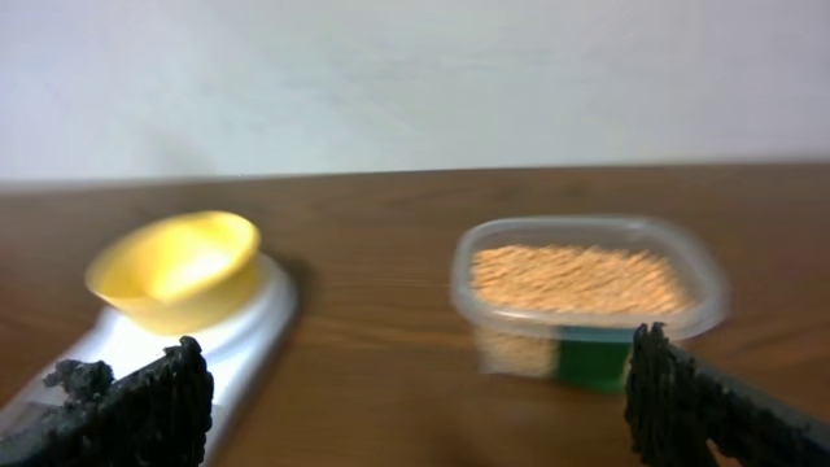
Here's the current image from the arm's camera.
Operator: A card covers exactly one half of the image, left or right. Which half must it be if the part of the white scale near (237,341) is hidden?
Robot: left
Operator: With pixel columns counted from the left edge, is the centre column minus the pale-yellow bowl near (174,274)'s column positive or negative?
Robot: positive
